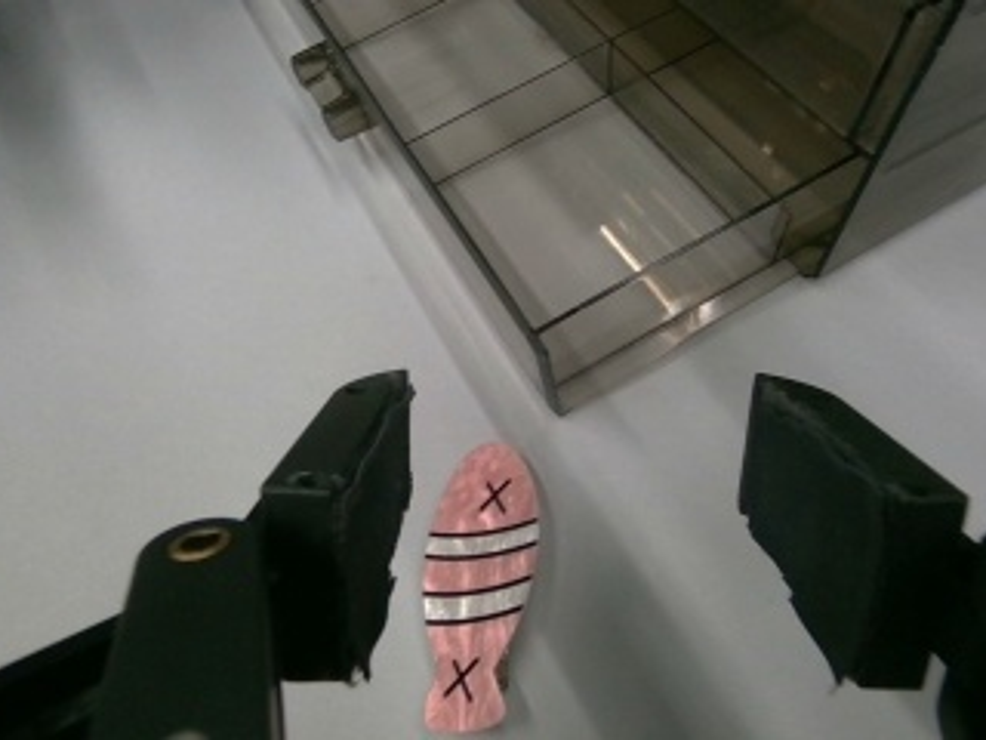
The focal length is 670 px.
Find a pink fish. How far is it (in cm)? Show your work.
Pixel: (482, 547)
Endpoints: (427, 586), (529, 592)
Apparent size = √((529 - 427)² + (592 - 586)²) = 102 px
True size ≈ 2.0 cm
Depth = focal length × true size / apparent size = 670 × 2.0 / 102 = 13.1 cm
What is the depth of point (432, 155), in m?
0.19
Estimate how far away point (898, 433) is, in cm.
14.2
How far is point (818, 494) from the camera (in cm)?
7.5
